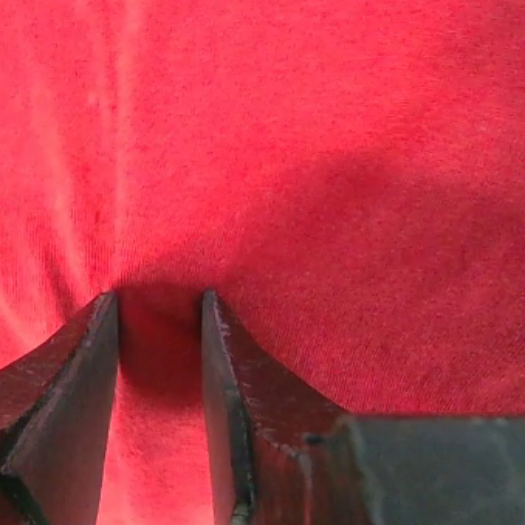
Which way should the end effector shift to line up with the red cloth at (x=350, y=98), left or right?
right
